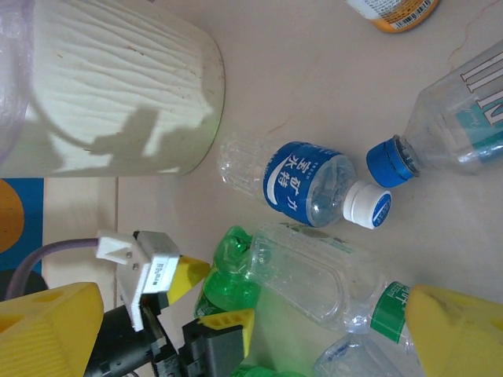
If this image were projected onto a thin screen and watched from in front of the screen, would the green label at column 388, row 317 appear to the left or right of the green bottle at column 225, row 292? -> right
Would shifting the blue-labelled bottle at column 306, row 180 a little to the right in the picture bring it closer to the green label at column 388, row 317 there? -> yes
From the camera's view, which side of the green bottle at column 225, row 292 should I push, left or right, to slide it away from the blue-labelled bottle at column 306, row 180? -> right
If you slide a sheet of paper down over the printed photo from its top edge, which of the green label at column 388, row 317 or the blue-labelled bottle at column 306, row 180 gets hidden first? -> the blue-labelled bottle
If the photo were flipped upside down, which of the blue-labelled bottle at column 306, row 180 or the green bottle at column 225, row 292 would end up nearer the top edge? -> the green bottle
